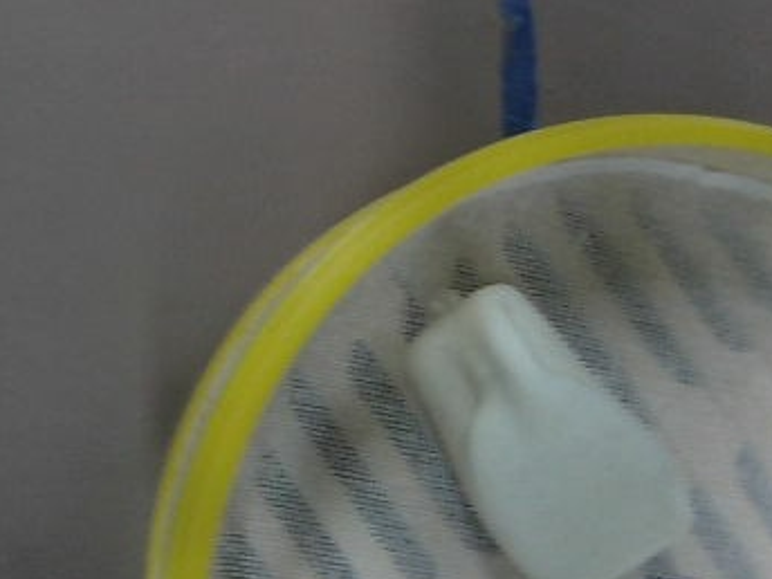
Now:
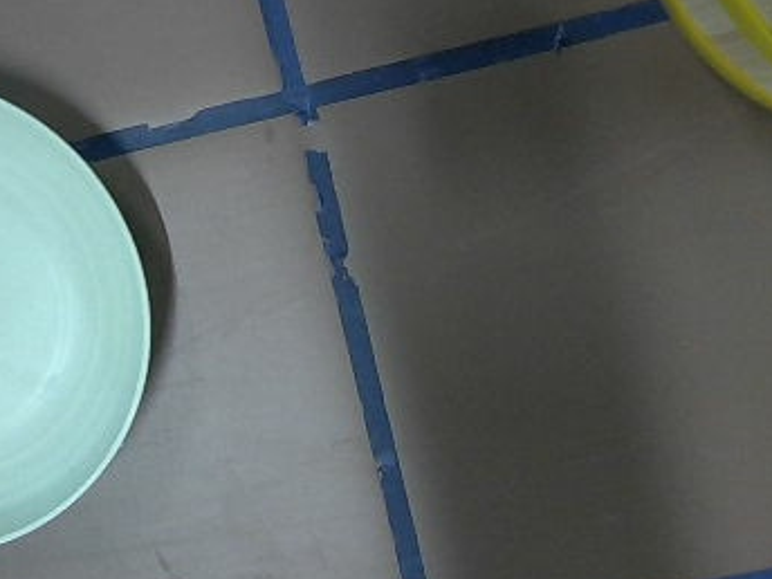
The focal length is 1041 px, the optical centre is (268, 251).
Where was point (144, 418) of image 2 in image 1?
out of view
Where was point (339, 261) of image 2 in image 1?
out of view
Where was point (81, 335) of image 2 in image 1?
out of view
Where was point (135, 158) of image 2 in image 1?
out of view
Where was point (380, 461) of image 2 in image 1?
out of view
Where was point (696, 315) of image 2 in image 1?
out of view
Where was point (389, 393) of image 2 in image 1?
out of view
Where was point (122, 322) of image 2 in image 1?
out of view
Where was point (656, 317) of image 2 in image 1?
out of view
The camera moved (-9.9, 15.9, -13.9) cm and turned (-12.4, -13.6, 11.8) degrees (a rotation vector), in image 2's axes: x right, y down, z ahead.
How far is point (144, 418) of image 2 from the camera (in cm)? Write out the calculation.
Same point in image 1: out of view, so can't triangulate
Depth ≈ 44.6 cm
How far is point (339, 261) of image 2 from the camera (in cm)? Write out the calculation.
Same point in image 1: out of view, so can't triangulate
Depth ≈ 43.0 cm
